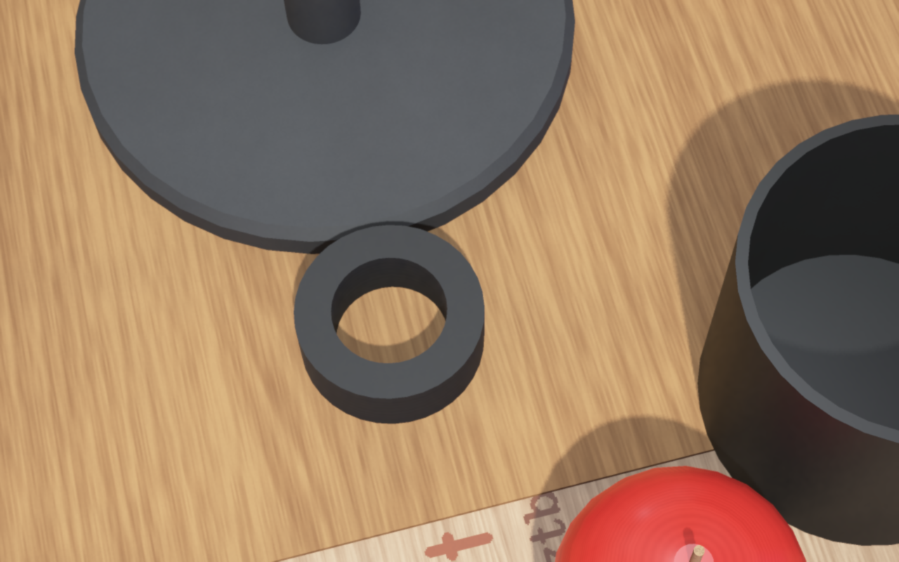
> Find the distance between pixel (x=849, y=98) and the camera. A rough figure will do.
It's about 51 centimetres away.
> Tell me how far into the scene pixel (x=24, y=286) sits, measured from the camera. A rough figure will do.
48 centimetres.
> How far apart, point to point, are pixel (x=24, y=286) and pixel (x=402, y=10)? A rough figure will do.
It's about 14 centimetres.
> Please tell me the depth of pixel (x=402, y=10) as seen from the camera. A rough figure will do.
Close to 51 centimetres.
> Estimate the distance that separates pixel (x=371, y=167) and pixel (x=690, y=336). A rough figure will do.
Around 10 centimetres.
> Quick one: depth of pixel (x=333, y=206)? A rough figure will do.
It's 48 centimetres away.
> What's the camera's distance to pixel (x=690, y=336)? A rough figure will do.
Estimated at 47 centimetres.
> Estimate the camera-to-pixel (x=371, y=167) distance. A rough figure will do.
About 48 centimetres from the camera.
